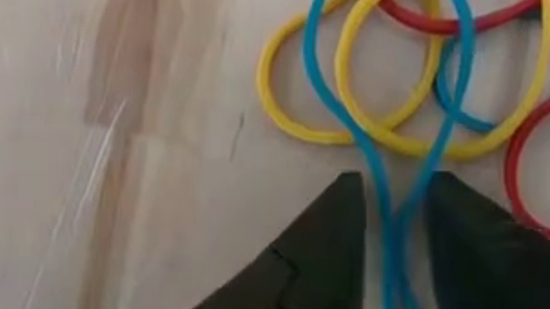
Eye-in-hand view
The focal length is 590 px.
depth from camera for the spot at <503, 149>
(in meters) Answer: It's roughly 0.102 m from the lens.
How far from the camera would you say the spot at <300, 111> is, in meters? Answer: Roughly 0.105 m from the viewpoint.
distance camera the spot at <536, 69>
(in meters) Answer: I'd say 0.099 m.
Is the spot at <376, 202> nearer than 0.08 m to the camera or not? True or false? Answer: False.
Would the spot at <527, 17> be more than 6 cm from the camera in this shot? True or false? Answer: True.
